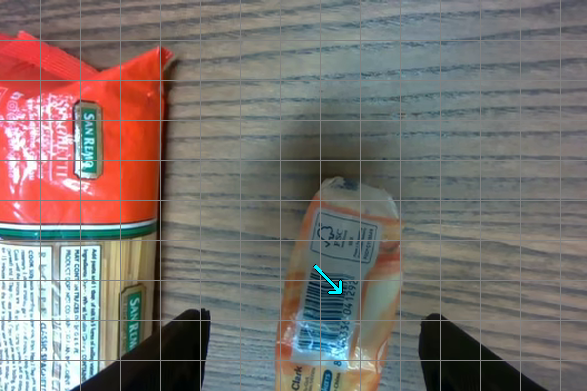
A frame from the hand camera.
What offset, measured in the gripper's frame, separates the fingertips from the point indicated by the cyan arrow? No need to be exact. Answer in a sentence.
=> To touch the point indicated by the cyan arrow, the robot must shift its gripper 1 cm right, 1 cm up and 0 cm forward.
